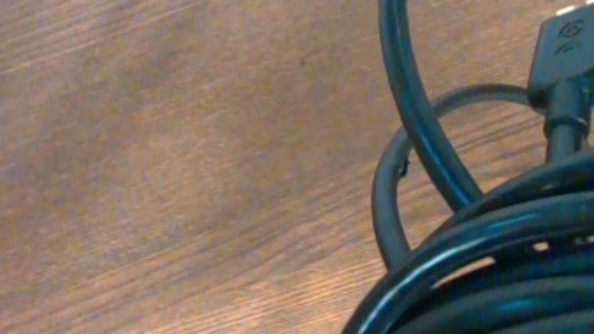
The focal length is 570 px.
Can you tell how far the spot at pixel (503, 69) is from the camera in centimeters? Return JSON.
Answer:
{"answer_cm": 29.7}
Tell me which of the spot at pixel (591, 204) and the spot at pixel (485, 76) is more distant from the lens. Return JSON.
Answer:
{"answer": "spot at pixel (485, 76)"}
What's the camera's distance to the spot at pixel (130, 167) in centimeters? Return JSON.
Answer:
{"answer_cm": 33.7}
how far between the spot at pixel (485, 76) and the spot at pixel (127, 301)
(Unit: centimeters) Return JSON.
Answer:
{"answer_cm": 22.8}
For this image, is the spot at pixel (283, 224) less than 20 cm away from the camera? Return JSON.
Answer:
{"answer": false}
